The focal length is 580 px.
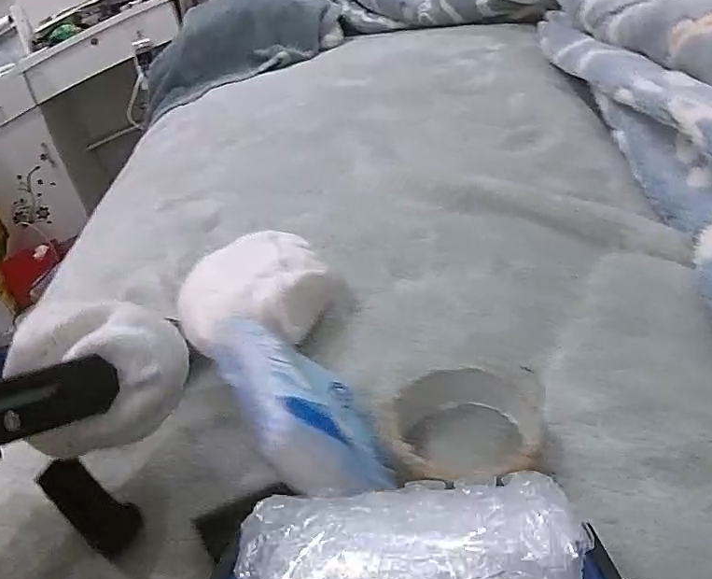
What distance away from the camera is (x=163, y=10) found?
143.1cm

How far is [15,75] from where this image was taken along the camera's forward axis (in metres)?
1.40

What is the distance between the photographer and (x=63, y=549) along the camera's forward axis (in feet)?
0.61

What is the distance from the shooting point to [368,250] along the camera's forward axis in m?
0.30

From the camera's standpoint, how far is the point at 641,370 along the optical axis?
0.591ft

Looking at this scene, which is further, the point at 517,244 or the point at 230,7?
the point at 230,7

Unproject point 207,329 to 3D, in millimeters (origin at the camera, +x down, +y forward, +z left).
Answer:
(15, 231, 61)

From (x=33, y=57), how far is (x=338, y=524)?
1775mm

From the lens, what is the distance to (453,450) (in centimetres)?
17.8

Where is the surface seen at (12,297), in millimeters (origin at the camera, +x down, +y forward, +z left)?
(-18, 1519, 1041)

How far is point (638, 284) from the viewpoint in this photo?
0.725ft

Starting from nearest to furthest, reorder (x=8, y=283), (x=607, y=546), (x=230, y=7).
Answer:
(x=607, y=546), (x=230, y=7), (x=8, y=283)

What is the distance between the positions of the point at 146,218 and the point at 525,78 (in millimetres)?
373

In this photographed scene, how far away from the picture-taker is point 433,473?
5.96 inches

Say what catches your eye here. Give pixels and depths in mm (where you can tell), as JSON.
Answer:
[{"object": "white dresser", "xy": [61, 83], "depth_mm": 1449}, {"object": "cardboard tape ring", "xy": [471, 419]}]

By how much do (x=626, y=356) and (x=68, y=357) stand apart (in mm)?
189

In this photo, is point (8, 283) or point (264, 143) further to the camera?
point (8, 283)

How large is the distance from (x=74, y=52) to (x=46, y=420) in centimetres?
164.7
